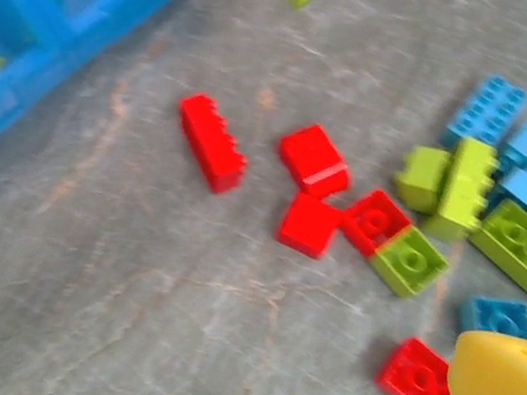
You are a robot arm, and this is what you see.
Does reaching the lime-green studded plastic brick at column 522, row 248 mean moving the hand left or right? right
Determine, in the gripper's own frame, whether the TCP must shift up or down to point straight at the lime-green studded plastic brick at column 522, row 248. down
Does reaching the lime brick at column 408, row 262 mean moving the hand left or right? right
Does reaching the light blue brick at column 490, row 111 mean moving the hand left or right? right
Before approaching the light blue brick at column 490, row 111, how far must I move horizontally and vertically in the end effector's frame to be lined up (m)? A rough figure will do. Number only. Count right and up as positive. [0.21, -0.05]
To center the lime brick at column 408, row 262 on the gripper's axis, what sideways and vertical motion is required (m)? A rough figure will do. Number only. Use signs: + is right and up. [0.13, -0.12]
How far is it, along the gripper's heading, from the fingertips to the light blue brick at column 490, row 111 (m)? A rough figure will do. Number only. 0.27
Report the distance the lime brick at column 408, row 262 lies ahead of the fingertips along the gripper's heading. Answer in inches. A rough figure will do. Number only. 7
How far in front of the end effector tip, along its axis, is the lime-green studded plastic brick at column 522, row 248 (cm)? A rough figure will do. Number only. 19
